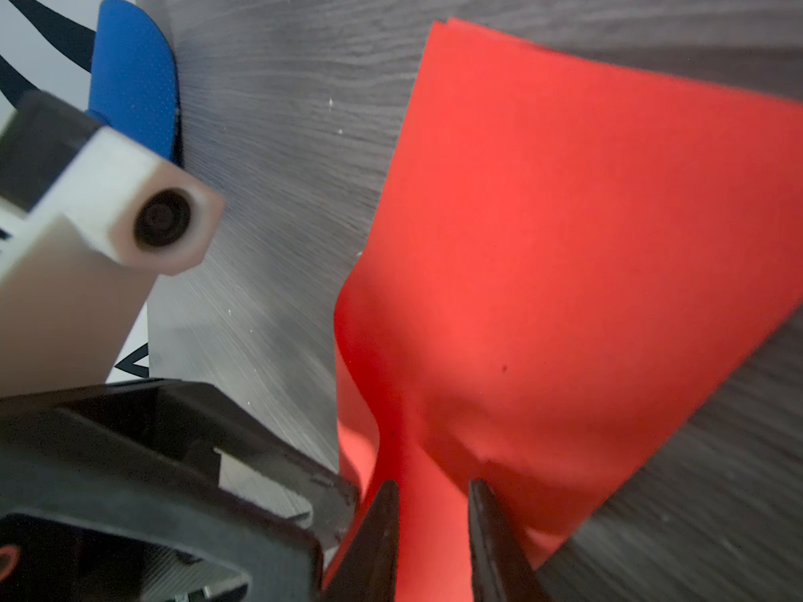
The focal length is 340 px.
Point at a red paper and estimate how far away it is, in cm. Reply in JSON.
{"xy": [614, 216], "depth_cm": 6.4}
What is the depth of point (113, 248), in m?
0.092
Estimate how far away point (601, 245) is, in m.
0.067
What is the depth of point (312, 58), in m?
0.131
